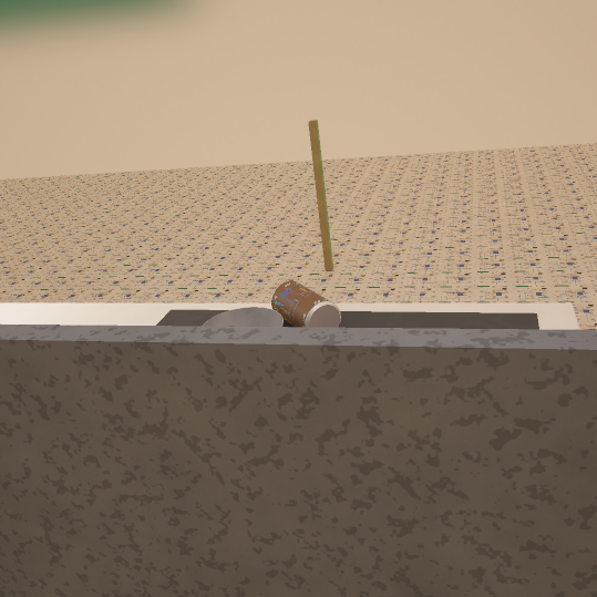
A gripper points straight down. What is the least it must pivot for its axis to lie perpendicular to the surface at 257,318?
82°
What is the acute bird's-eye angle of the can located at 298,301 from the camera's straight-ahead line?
27°
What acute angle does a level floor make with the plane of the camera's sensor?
65°
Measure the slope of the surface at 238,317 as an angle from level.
82°
